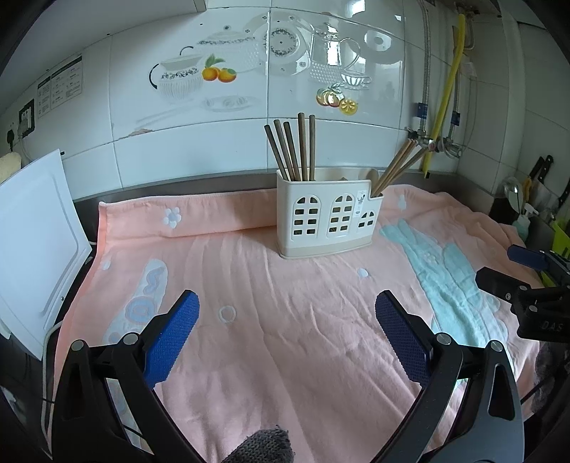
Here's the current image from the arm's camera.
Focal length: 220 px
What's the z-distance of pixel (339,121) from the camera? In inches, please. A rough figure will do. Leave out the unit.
17
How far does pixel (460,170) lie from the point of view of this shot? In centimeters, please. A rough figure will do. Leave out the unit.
57
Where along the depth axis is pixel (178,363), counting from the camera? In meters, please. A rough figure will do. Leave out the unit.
0.20
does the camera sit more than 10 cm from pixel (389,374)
Yes
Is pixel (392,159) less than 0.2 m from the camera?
No
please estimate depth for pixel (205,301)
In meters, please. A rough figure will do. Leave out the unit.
0.29
